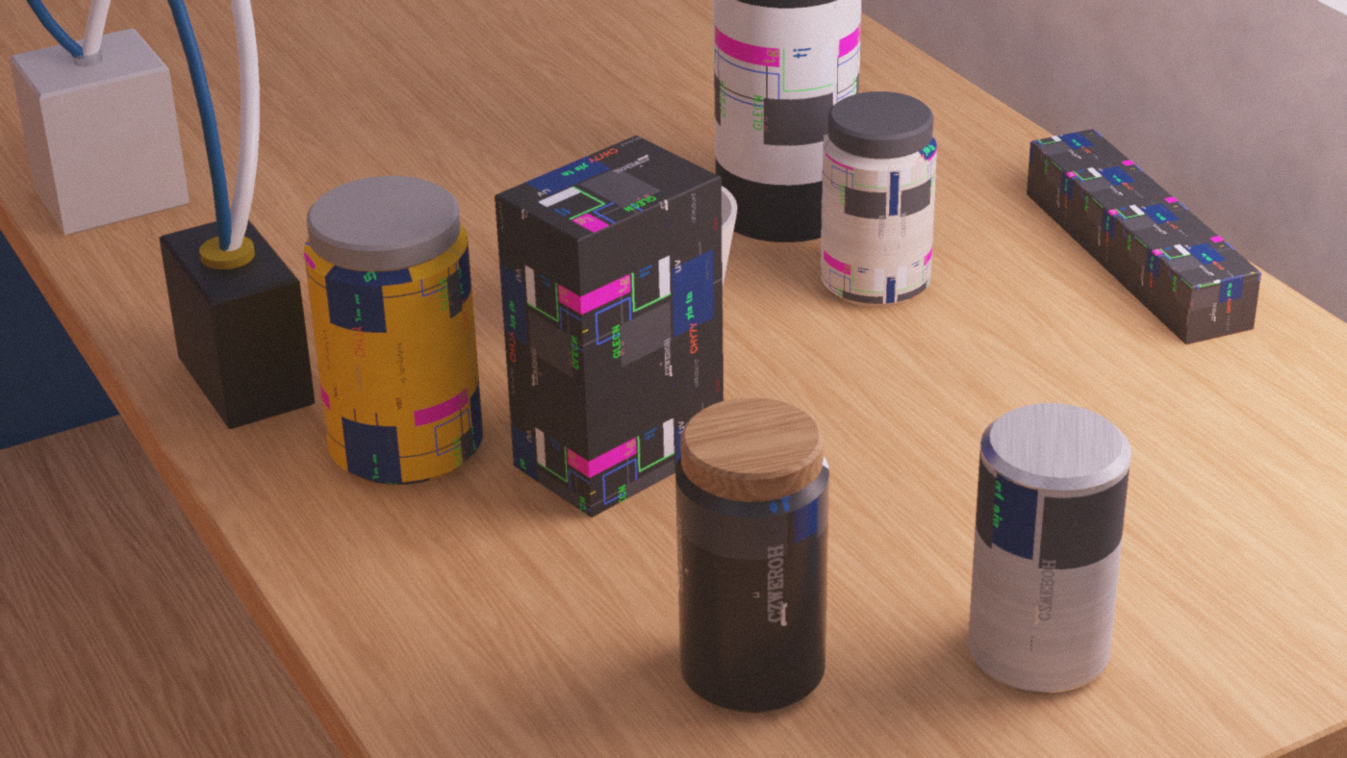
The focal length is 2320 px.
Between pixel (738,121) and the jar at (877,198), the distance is 0.12 m.
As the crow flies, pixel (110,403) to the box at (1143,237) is 1.79 m.
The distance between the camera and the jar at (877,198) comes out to 1.31 m.
